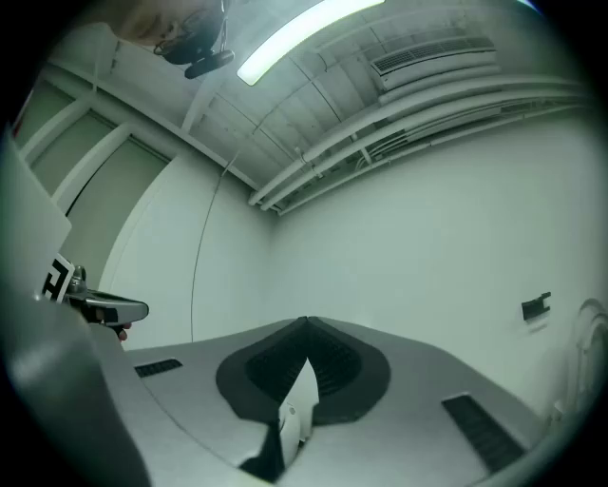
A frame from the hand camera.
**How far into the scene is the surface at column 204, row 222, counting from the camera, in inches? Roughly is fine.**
Close to 56 in.

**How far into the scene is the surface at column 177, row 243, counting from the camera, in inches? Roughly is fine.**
Close to 45 in.

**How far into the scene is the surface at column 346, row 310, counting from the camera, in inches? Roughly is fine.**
Close to 40 in.

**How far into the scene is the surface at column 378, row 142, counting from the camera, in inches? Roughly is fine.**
Close to 52 in.

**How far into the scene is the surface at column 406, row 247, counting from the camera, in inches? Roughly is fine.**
Close to 37 in.

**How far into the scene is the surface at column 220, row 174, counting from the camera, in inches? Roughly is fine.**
Close to 69 in.

